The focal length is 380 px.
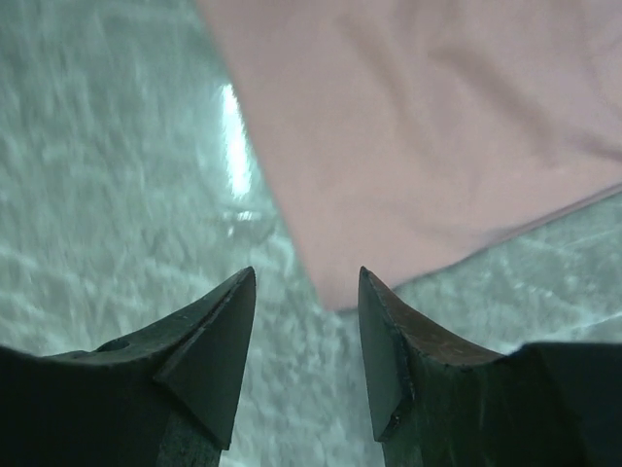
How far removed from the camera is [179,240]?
23.8 centimetres

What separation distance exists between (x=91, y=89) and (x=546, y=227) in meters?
0.29

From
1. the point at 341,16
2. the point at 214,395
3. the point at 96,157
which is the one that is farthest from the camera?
the point at 96,157

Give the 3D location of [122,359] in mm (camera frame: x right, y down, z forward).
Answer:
(-32, 21, 63)

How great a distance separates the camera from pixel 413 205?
8.38 inches

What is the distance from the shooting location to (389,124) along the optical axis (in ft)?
0.70

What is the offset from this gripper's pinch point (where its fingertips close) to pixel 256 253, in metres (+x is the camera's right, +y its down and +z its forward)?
(-0.032, -0.005, 0.083)

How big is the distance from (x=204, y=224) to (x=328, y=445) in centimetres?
15.4

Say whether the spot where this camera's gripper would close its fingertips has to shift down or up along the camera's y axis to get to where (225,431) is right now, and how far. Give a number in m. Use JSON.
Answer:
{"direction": "down", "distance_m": 0.038}

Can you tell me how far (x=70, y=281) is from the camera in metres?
0.25

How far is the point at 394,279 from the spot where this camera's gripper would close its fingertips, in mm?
84

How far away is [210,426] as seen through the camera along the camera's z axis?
0.09m

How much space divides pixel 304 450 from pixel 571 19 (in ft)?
0.90

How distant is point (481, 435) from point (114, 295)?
0.25 meters

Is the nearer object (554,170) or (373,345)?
(373,345)

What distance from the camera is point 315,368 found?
229mm

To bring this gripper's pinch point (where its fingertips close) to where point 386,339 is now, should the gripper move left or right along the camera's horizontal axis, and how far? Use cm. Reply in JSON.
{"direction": "right", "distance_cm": 2.1}

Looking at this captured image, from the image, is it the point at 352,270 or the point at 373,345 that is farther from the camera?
the point at 352,270

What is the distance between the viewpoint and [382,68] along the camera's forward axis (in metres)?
0.21

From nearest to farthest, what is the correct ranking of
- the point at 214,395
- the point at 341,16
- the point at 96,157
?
the point at 214,395 < the point at 341,16 < the point at 96,157

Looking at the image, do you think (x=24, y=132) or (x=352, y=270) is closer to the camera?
(x=352, y=270)

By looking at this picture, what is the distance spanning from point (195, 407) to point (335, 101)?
18.3cm

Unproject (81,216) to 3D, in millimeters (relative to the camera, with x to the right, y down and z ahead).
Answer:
(-154, -10, 246)

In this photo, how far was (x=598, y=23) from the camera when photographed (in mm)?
186

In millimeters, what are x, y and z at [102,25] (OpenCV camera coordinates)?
(-138, -131, 241)

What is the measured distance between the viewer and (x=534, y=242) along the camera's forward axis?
21.2cm

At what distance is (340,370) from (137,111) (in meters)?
0.20
